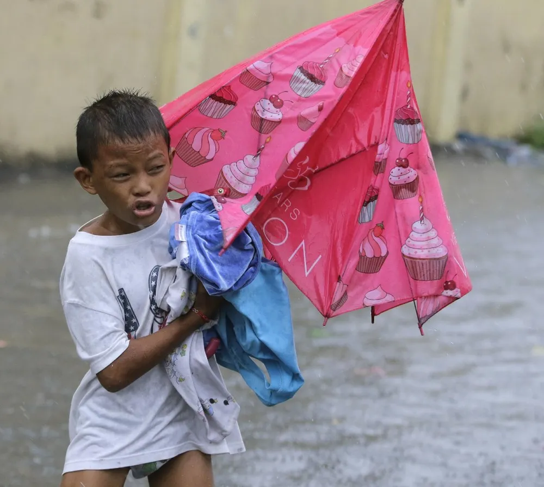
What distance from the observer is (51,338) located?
10211 mm

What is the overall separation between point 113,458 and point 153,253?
52cm

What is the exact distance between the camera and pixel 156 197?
4.45 m

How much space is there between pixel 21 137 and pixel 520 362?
9.81 metres

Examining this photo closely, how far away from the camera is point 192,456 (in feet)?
15.9

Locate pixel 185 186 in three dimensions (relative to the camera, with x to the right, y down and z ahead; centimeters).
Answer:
(-24, -16, 521)

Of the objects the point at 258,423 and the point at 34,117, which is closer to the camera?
the point at 258,423

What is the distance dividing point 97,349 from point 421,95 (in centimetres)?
2258

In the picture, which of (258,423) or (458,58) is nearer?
(258,423)

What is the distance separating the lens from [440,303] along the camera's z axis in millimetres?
5125

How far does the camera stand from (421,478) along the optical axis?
24.1ft

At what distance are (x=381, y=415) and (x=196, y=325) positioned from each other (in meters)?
3.98

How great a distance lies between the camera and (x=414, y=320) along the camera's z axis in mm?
11320

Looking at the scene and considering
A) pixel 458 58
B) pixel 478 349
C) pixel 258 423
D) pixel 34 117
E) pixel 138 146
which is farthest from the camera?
pixel 458 58

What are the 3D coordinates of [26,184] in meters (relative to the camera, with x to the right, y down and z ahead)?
(-2.36, -0.56, 18.08)

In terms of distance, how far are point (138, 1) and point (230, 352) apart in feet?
50.4

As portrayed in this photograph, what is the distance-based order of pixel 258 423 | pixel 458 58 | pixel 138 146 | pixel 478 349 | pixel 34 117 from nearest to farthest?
1. pixel 138 146
2. pixel 258 423
3. pixel 478 349
4. pixel 34 117
5. pixel 458 58

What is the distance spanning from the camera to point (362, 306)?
16.8 ft

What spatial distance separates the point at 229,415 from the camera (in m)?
4.84

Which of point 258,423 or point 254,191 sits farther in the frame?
point 258,423

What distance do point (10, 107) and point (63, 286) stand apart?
1407 centimetres

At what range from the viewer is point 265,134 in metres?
5.01

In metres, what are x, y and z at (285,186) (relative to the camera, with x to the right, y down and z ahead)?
(0.04, -0.15, 4.95)
